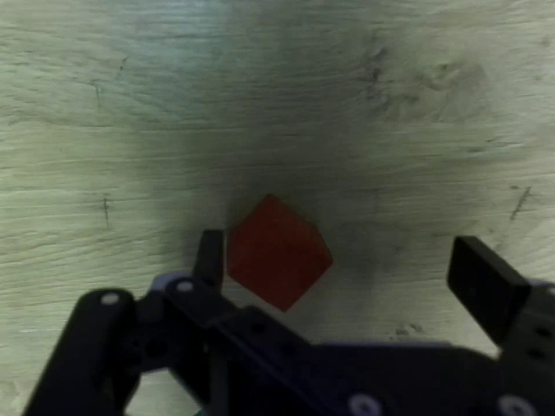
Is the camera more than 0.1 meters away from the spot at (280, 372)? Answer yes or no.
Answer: no
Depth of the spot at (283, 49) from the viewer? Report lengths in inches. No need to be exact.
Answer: 9 inches
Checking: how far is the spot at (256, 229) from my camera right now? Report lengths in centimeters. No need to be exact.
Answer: 22 centimeters
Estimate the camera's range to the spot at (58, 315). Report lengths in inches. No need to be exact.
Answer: 10 inches
